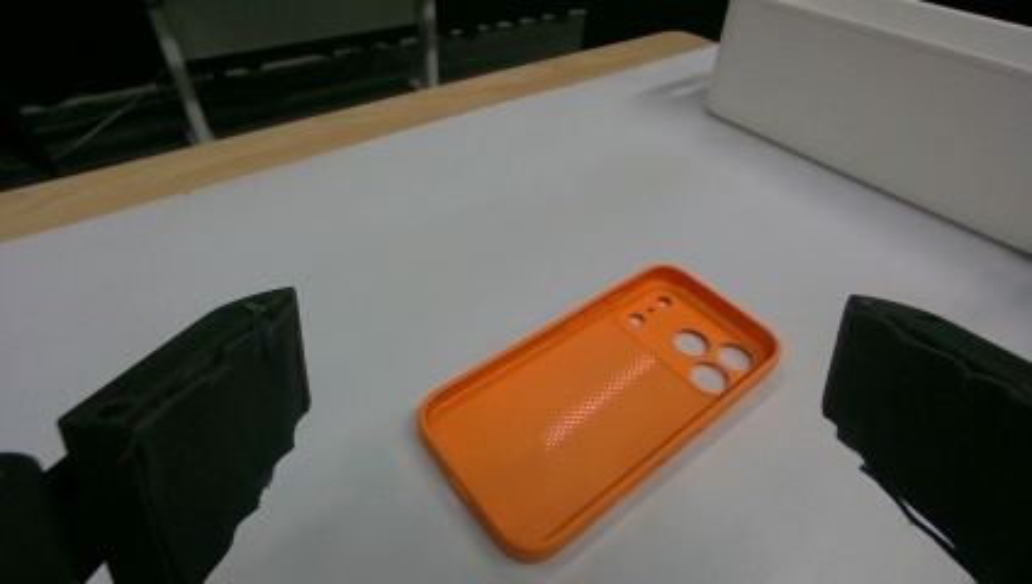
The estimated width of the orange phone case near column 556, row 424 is 3.0 inches.
